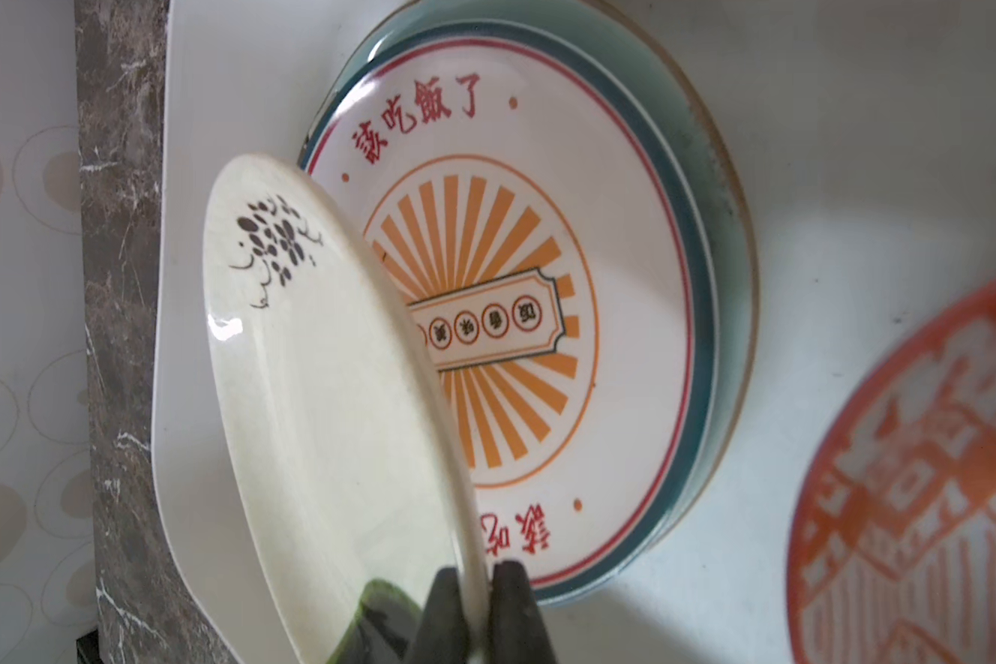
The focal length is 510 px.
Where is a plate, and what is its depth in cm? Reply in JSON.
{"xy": [499, 168], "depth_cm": 16.5}
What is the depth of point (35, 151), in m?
0.498
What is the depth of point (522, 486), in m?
0.170
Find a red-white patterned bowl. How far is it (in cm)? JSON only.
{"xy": [994, 562], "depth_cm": 9.1}
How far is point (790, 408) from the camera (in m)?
0.140
